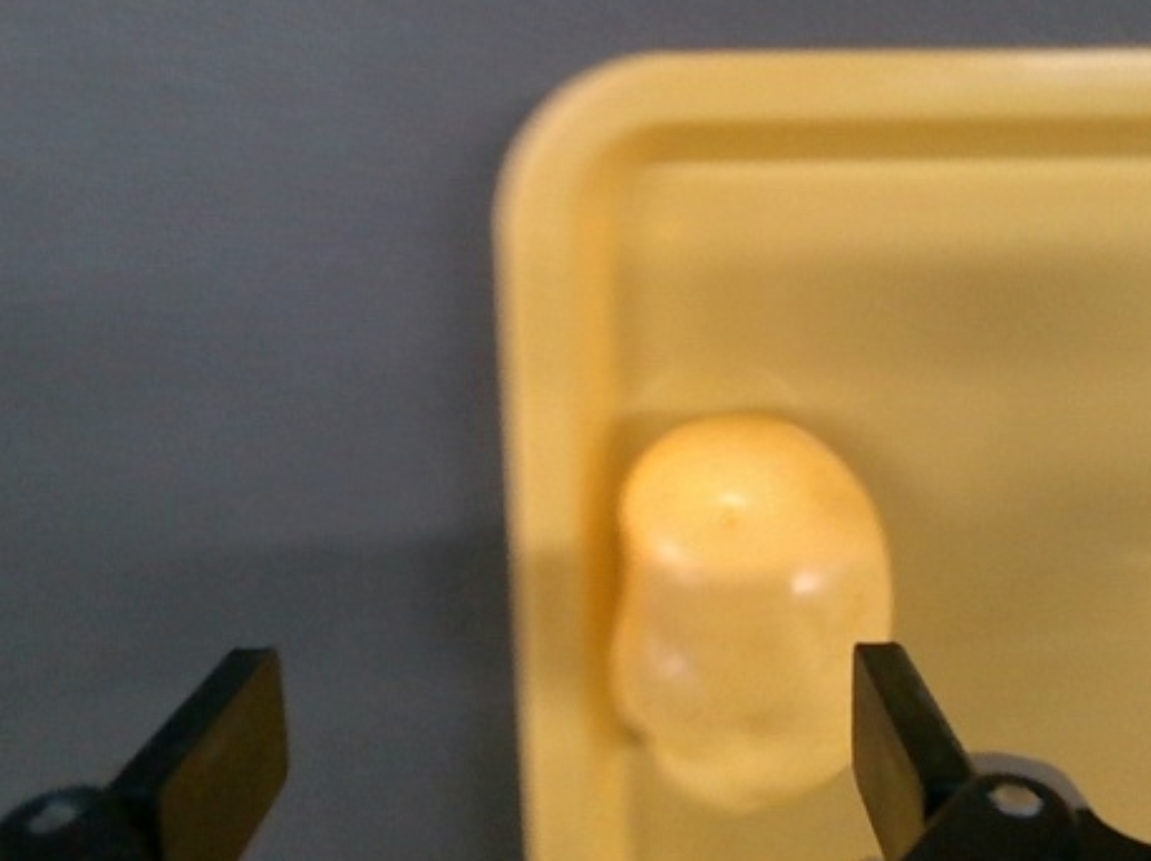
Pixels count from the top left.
the yellow potato_width (meters):
0.06
the yellow potato major axis length (meters):
0.09
the yellow potato distance from viewpoint (meters):
0.22
